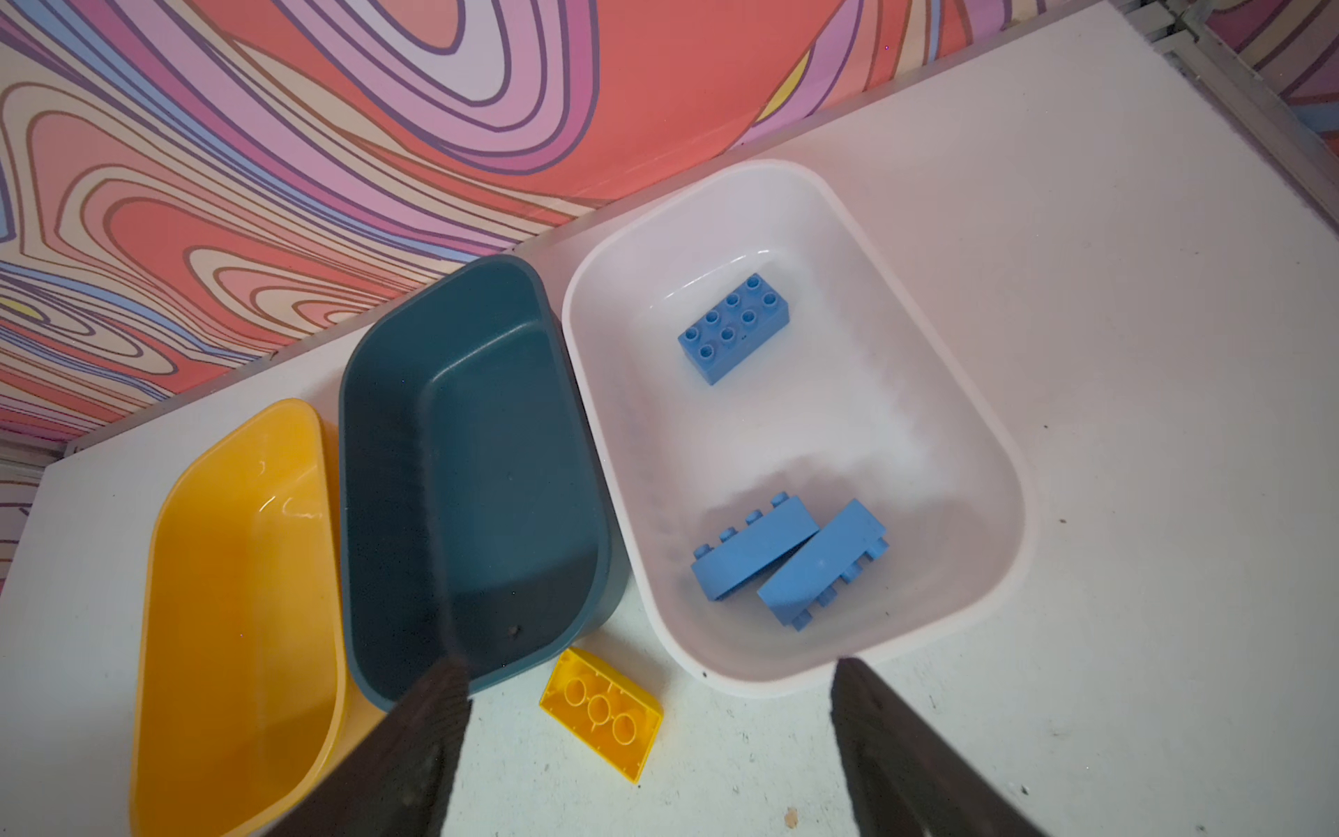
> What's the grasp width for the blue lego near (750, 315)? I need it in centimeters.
3.6 cm
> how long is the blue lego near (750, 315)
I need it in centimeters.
6.4 cm
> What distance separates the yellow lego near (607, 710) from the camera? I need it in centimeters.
24.6 cm
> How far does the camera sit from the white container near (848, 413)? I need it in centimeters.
26.7 cm
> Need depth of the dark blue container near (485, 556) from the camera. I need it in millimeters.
316 mm
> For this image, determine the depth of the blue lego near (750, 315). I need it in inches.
11.2 in
